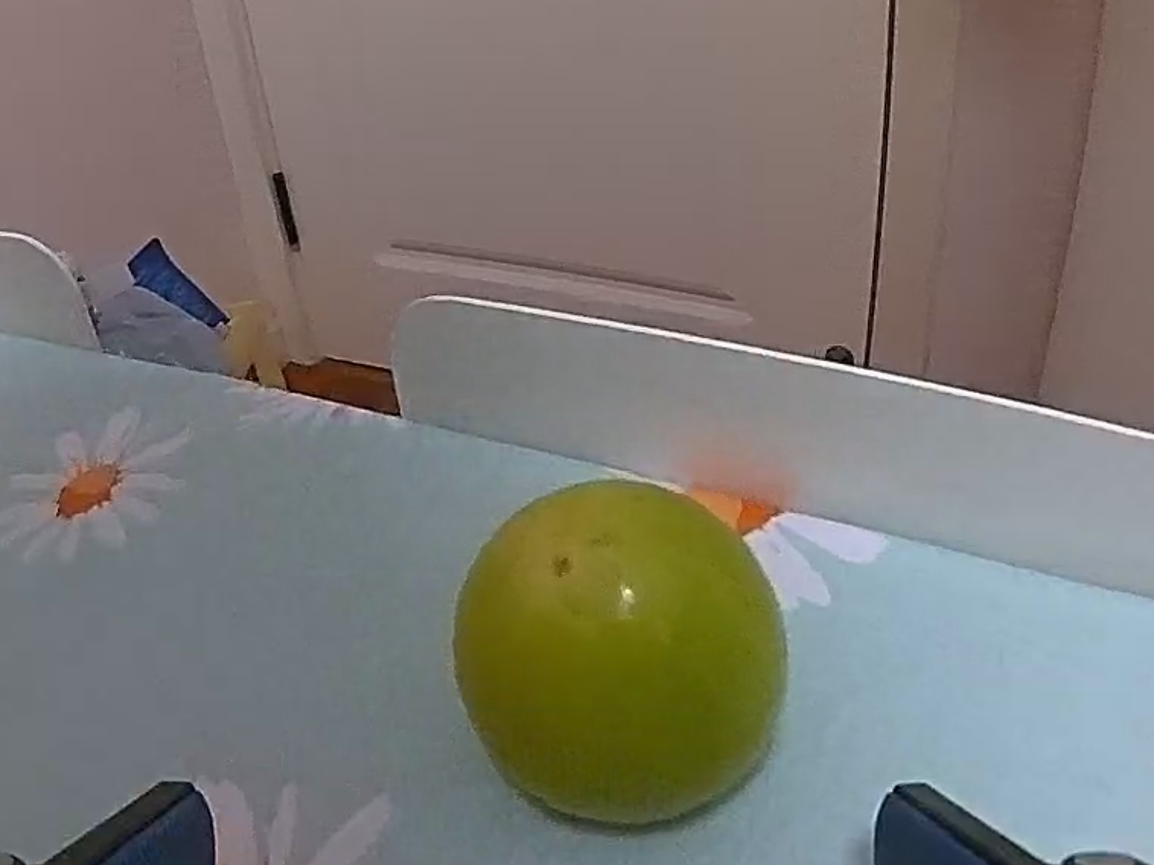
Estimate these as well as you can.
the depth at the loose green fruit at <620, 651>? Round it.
About 16 cm.
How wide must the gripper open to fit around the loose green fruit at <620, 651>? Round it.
About 5 cm.
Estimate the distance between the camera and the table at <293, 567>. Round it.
About 24 cm.
